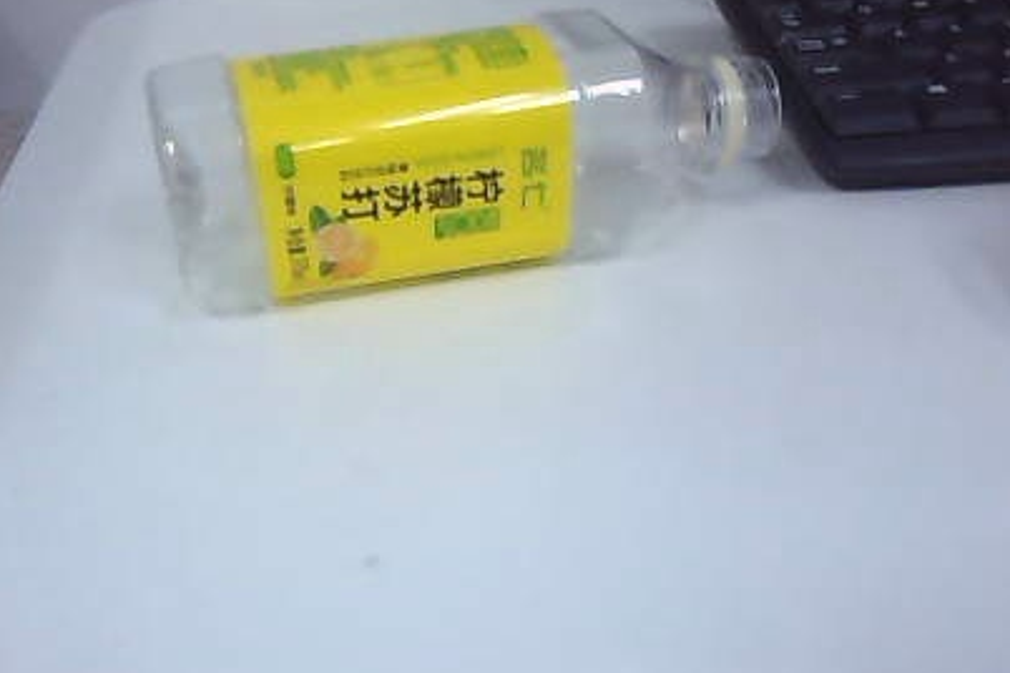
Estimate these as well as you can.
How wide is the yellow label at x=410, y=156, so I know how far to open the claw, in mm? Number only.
82
